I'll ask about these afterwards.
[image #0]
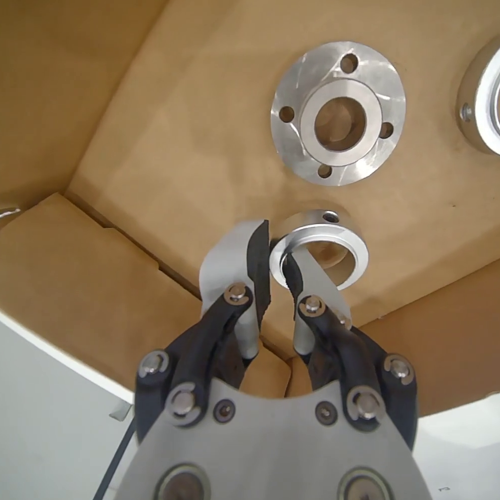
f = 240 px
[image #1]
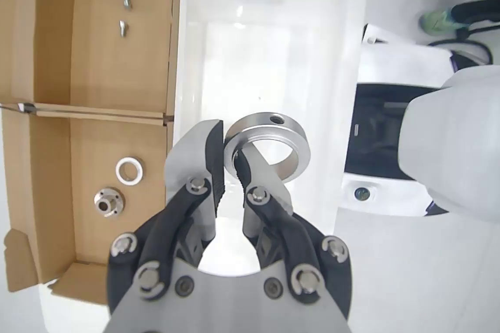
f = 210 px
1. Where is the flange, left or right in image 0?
right
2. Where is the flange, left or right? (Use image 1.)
left
